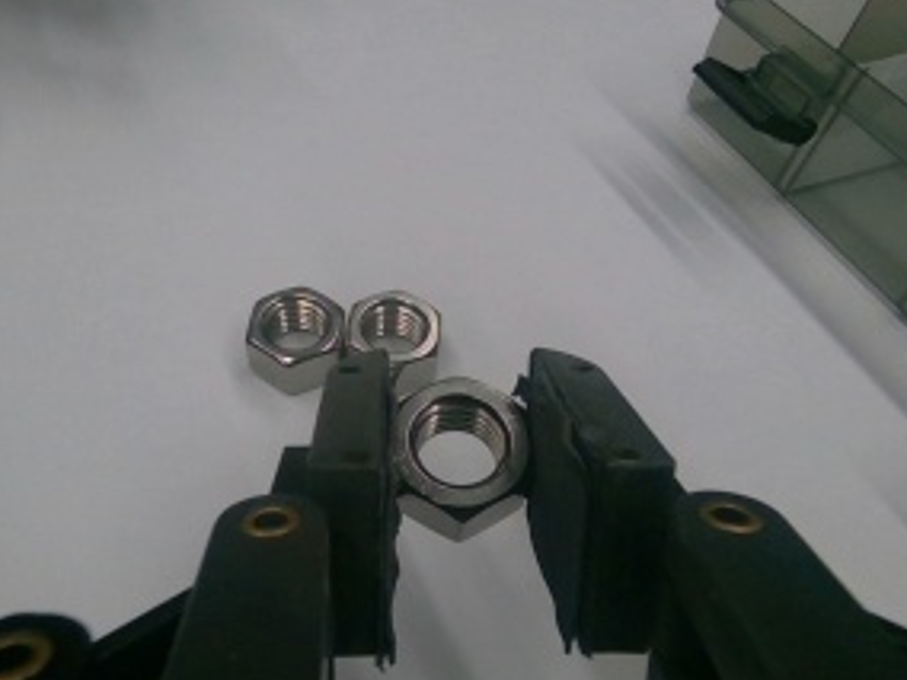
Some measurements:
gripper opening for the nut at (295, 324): 2.0 cm
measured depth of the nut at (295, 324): 16.0 cm
